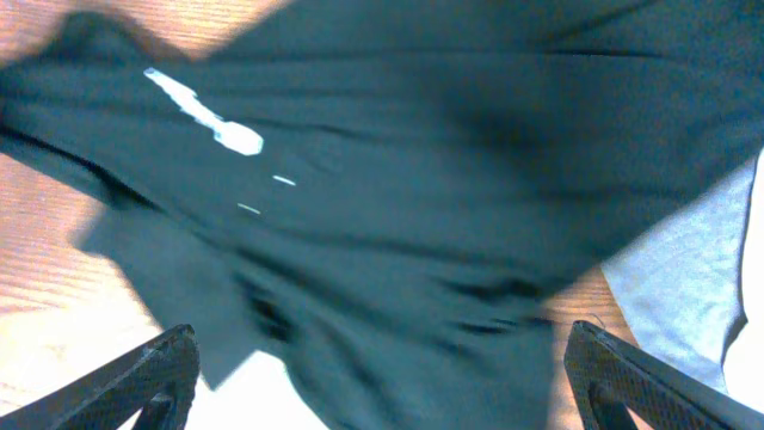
Relative to my fingertips, how far to the side is the black garment @ 492,131? I need it in cm. Number only. Count right as positive. -> 10.2
Is the grey garment @ 672,275 beyond where the jaws end up after a 44 cm advance along their pointing direction? -> no
Is the gripper more to the left than the grey garment @ 672,275 is? -> yes
Along the approach direction, how far must the gripper still advance to reach the black garment @ 492,131? I need it in cm. Number only. -> 28.1
